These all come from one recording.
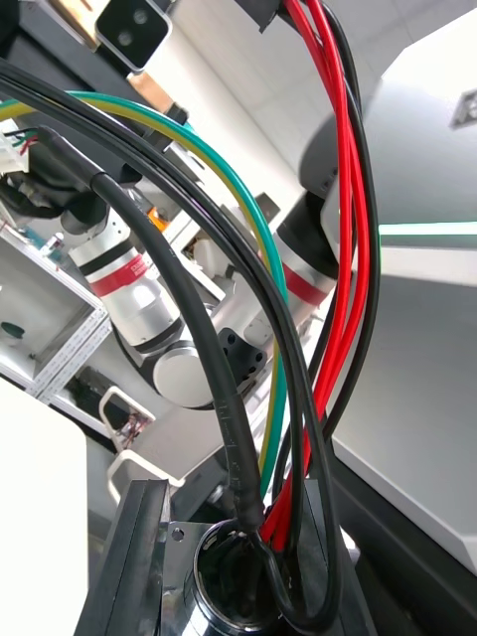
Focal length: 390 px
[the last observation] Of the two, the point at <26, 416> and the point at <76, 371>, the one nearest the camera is the point at <26, 416>.
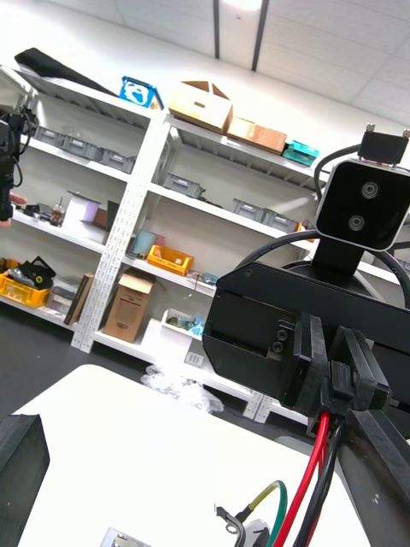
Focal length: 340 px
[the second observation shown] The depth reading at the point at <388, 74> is 2.1 m.
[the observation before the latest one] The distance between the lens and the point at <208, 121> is 2.7 m.
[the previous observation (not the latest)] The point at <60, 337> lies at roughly 2.5 m from the camera.
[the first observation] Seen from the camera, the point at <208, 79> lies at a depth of 2.7 m.
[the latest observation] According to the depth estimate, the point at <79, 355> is 2.2 m from the camera.
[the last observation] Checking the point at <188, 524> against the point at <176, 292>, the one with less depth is the point at <188, 524>.
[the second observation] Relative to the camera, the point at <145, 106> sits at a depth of 2.2 m.
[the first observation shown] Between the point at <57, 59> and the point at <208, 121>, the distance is 2.7 m.
